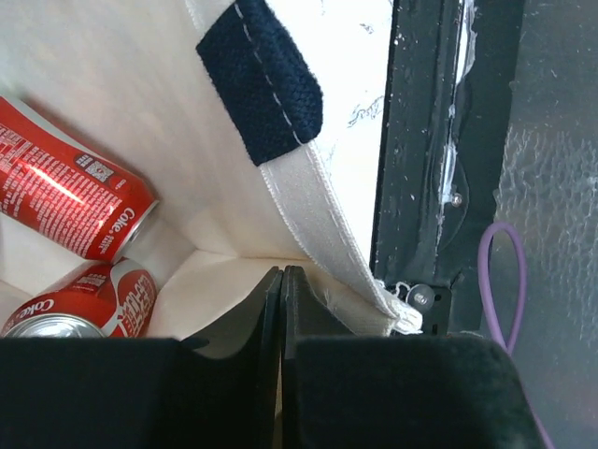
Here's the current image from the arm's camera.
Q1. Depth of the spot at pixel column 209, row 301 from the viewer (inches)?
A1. The camera is 8.6 in from the spot at pixel column 209, row 301.

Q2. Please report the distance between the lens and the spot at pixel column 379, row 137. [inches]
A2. Maybe 12.7 in.

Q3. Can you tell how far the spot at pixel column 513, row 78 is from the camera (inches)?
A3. Its depth is about 13.4 in.

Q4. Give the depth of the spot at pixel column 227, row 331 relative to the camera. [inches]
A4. Close to 3.2 in.

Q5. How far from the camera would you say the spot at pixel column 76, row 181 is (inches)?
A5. Estimated at 8.6 in.

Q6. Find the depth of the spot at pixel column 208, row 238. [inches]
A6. I'd estimate 10.9 in.

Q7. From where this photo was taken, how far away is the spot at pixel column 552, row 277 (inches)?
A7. Roughly 15.3 in.

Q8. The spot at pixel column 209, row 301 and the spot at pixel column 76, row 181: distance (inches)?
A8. About 4.2 in, straight-line.

